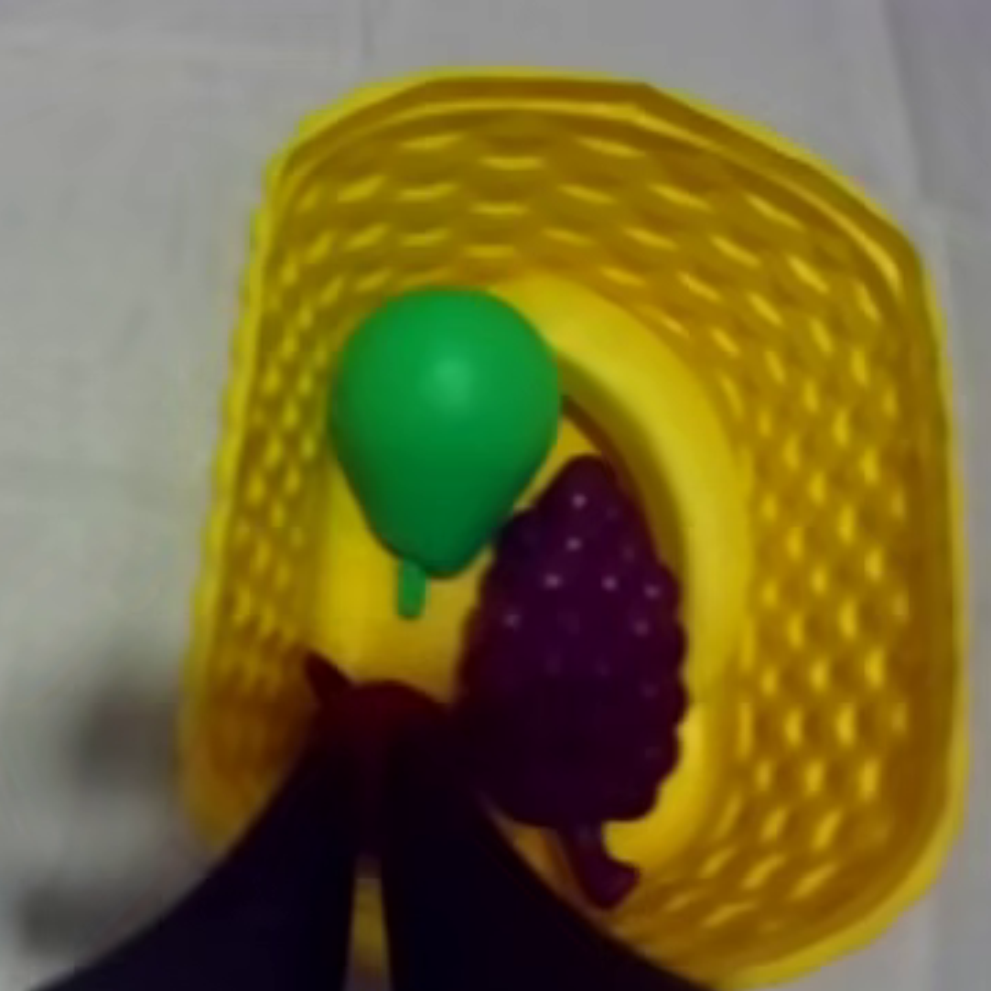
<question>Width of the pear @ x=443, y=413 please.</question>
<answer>Somewhere near 6.2 centimetres.</answer>
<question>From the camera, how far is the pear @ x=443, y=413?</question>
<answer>Looks like 27.5 centimetres.</answer>
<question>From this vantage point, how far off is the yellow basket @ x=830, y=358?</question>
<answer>It's 29.4 centimetres away.</answer>
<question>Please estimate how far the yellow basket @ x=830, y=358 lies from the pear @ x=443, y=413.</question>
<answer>11.8 centimetres or so.</answer>
